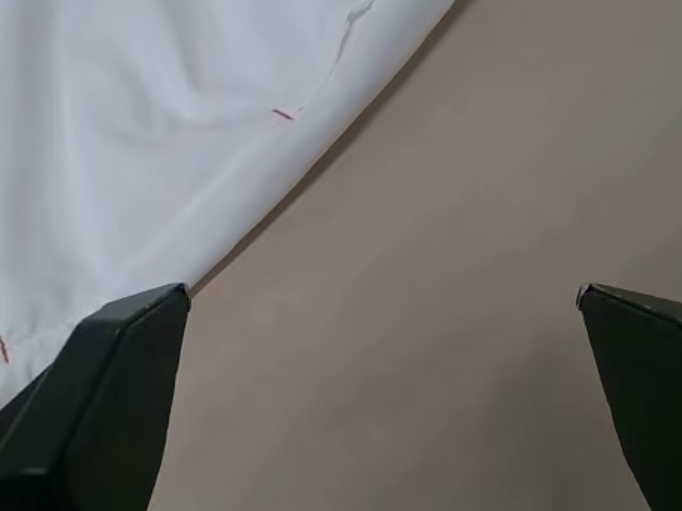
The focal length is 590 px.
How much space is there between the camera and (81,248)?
186 millimetres

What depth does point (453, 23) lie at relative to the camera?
173mm

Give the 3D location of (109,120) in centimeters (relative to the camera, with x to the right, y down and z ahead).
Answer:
(-7.7, -4.5, 19.7)

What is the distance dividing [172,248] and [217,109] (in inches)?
1.80

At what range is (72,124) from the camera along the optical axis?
0.658 feet

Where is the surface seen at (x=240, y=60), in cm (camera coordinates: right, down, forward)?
(-3.2, -6.2, 18.8)

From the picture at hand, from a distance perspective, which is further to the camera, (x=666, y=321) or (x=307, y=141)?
(x=307, y=141)

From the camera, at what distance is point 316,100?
0.17 metres

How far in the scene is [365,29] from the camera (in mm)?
179

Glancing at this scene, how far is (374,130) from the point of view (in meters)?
0.17

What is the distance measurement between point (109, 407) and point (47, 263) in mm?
139

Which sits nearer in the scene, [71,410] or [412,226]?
[71,410]

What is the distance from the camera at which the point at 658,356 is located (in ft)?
0.27

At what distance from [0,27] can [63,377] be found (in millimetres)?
205

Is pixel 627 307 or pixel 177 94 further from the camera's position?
pixel 177 94

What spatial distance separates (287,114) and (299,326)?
65 millimetres

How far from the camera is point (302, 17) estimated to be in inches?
7.36

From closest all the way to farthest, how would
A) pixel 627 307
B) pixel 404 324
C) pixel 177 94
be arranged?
pixel 627 307 < pixel 404 324 < pixel 177 94

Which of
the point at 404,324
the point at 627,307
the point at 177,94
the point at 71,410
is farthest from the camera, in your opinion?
the point at 177,94

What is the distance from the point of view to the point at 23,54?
8.32 inches

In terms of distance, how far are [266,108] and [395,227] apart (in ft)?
0.19

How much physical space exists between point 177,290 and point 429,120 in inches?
3.76

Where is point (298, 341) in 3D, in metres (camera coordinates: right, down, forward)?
(-0.011, 0.022, 0.149)
